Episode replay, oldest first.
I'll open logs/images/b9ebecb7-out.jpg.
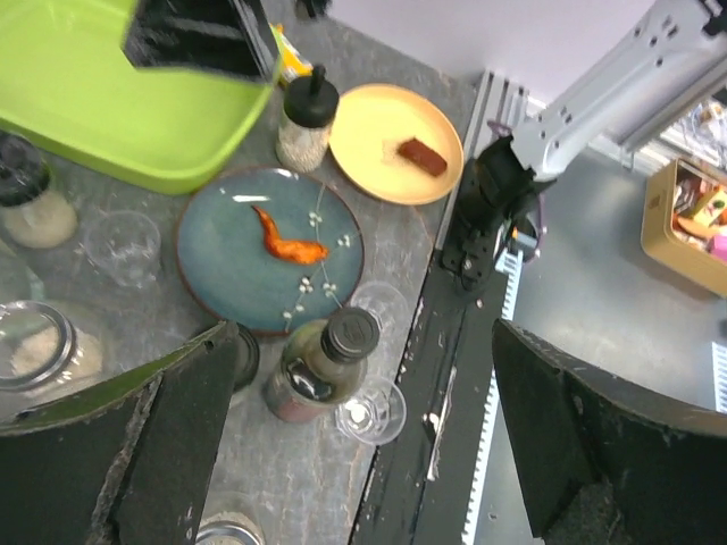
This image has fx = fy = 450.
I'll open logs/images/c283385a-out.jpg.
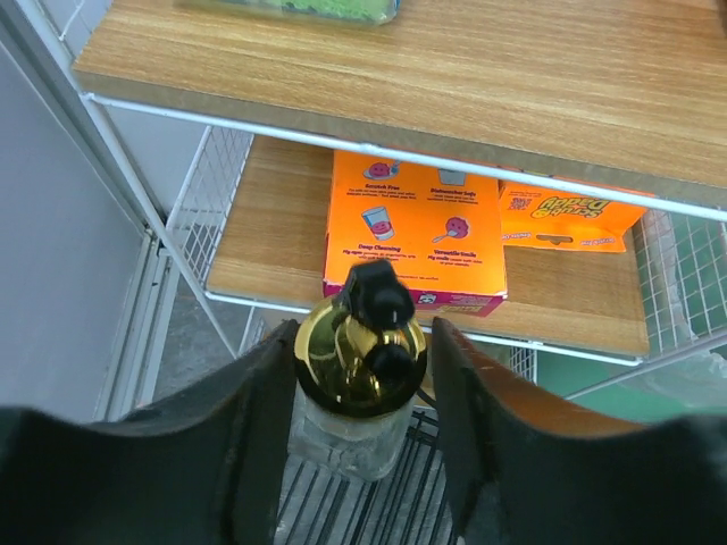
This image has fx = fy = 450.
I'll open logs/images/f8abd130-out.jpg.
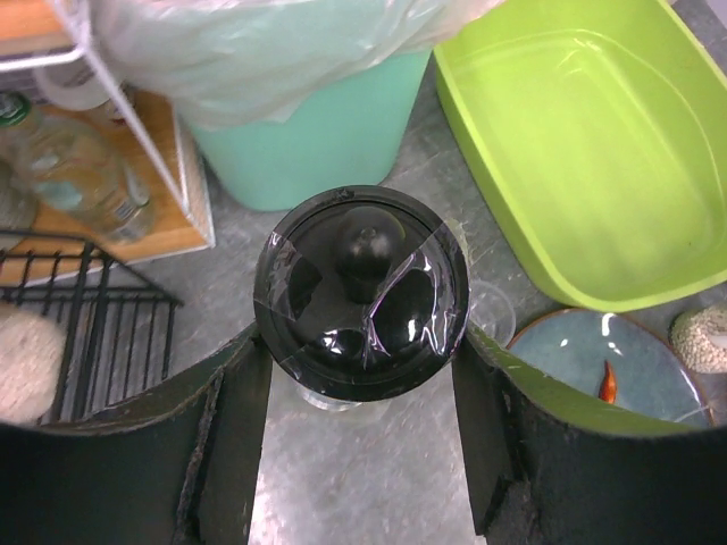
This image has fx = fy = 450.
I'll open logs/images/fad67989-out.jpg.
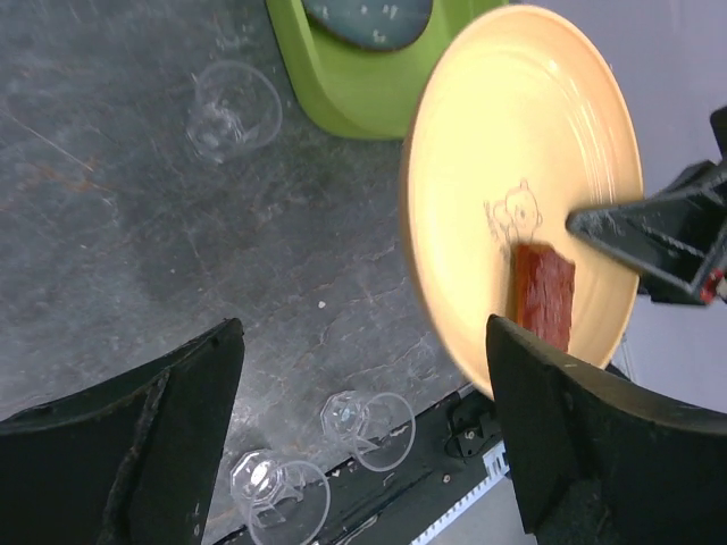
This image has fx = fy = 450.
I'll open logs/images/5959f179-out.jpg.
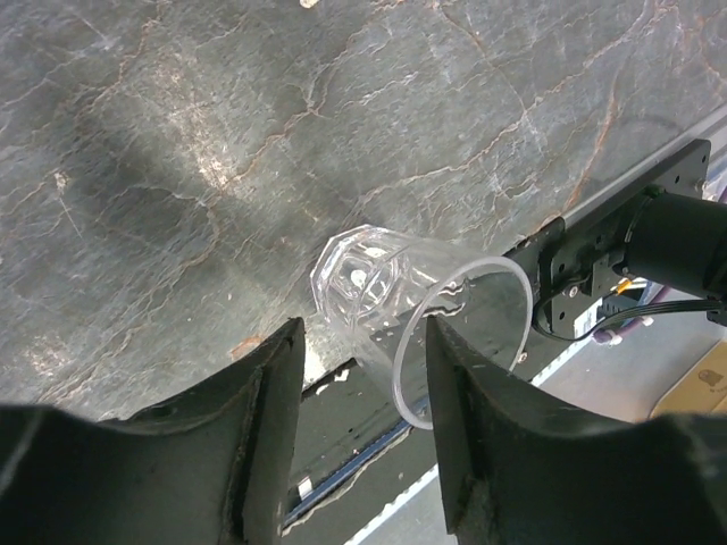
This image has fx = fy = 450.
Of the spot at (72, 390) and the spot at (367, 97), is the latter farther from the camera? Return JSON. {"estimate": true}
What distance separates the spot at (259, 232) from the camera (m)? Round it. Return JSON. {"estimate_m": 0.17}
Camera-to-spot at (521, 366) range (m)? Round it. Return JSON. {"estimate_m": 0.31}
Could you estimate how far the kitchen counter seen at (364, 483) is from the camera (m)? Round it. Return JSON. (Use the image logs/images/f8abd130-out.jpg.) {"estimate_m": 0.39}
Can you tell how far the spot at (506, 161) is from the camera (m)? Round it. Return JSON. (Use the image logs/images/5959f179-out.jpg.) {"estimate_m": 0.24}
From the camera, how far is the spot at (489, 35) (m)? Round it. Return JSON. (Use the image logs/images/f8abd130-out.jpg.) {"estimate_m": 0.51}
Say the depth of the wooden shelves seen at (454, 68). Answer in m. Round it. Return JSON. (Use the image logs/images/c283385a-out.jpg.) {"estimate_m": 0.15}
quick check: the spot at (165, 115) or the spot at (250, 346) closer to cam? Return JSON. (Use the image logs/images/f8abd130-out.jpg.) {"estimate": "spot at (250, 346)"}
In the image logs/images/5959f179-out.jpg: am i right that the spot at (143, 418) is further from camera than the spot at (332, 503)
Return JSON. {"estimate": false}
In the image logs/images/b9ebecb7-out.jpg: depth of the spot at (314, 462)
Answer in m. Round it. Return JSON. {"estimate_m": 0.45}
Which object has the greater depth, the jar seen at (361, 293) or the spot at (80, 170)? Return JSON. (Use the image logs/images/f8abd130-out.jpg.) {"estimate": "spot at (80, 170)"}
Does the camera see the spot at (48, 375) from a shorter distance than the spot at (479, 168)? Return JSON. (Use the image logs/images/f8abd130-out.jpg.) {"estimate": true}
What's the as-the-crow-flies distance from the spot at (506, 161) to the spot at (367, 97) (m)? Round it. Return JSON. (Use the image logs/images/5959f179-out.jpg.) {"estimate_m": 0.09}
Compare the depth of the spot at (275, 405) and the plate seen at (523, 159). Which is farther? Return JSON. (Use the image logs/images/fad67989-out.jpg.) {"estimate": "spot at (275, 405)"}
